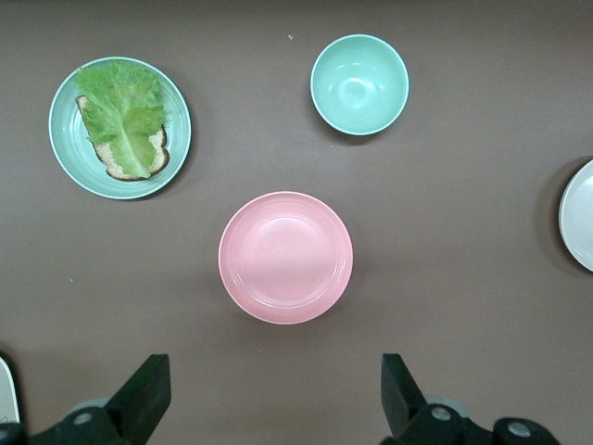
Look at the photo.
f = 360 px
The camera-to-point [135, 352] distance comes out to 55.6 centimetres.
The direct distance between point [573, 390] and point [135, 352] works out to 70.8 centimetres.
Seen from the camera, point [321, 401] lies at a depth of 57.1 centimetres.
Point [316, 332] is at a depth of 56.4 centimetres.
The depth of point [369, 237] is 55.6 centimetres.
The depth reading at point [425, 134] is 54.7 centimetres.
